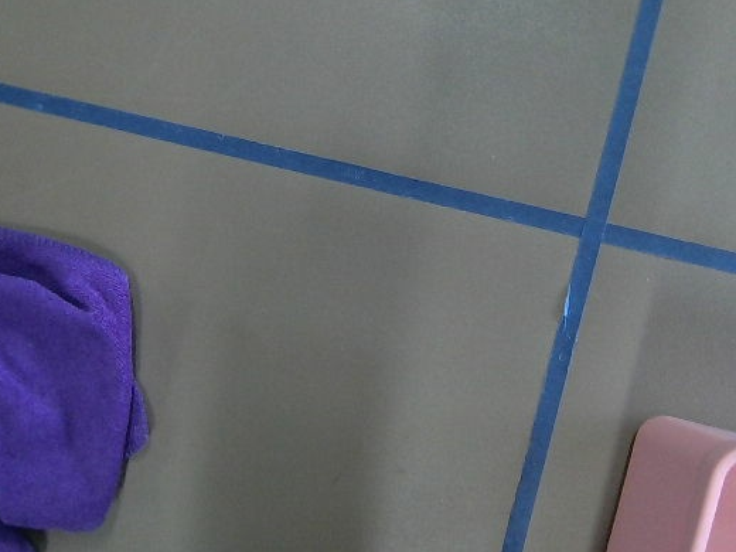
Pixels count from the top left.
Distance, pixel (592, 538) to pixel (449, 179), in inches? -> The distance is about 7.5 inches.
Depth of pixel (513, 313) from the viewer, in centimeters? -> Estimated at 32.1 centimeters.
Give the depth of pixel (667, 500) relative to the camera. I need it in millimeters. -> Estimated at 252 millimeters.
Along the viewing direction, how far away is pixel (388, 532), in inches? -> Its depth is about 12.8 inches.
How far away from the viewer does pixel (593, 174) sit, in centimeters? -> Approximately 31.9 centimeters.
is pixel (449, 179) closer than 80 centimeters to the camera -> Yep.
